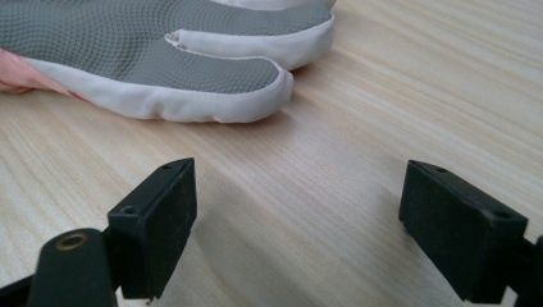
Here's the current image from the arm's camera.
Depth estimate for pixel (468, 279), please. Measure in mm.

63 millimetres.

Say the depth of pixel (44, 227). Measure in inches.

About 4.3 inches.

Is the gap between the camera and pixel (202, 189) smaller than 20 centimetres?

yep

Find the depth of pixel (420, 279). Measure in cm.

I'd say 9.6 centimetres.

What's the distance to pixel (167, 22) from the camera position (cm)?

Somewhere near 11.3 centimetres.

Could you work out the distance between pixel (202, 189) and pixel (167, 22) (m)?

About 0.070 metres, straight-line.

